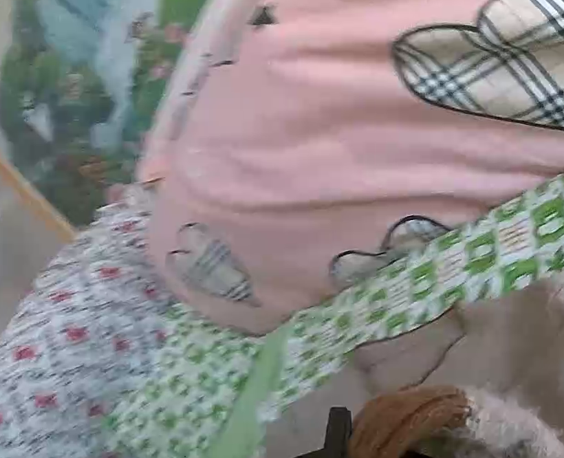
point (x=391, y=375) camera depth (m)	0.381
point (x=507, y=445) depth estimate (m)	0.097
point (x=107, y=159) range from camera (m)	1.150
